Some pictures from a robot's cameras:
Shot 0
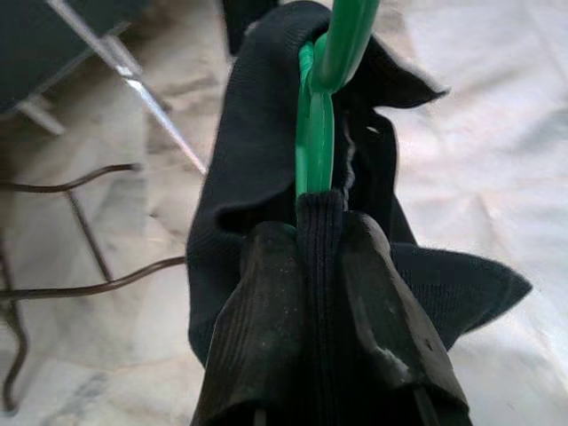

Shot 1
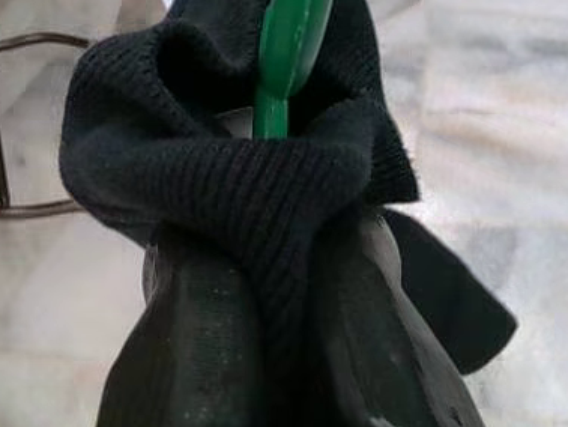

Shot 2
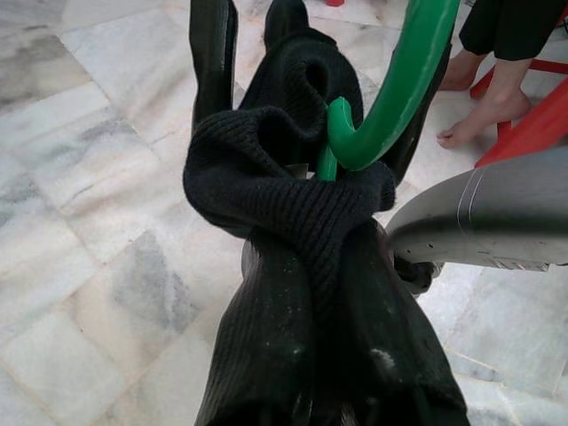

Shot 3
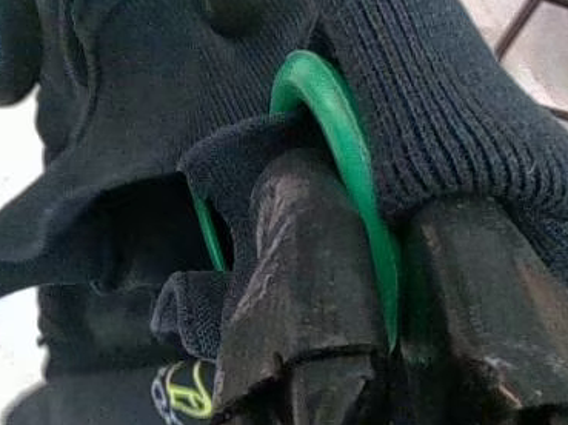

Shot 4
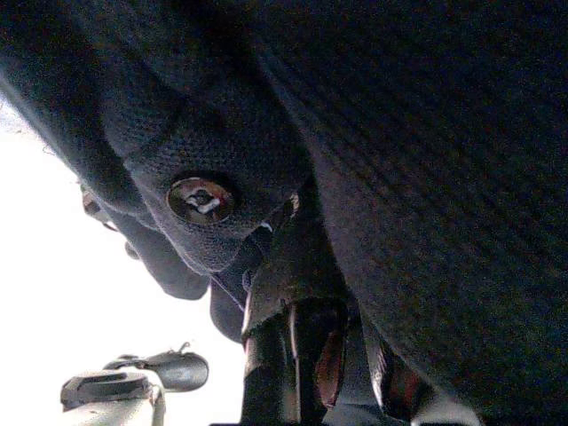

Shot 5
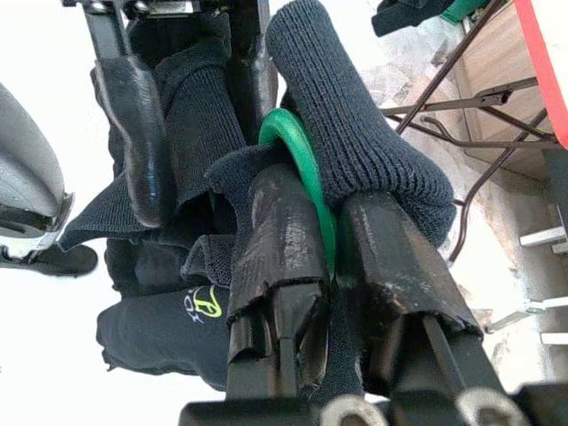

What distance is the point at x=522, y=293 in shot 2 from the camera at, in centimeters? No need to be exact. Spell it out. eighty-five centimetres
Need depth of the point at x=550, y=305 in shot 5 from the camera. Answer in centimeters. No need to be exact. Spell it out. eighty-one centimetres
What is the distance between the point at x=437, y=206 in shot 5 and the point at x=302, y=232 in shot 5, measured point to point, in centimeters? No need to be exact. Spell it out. three centimetres
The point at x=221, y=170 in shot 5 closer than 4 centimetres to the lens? no
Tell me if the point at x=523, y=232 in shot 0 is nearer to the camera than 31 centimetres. no
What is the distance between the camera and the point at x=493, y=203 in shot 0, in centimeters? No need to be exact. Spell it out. eighty centimetres
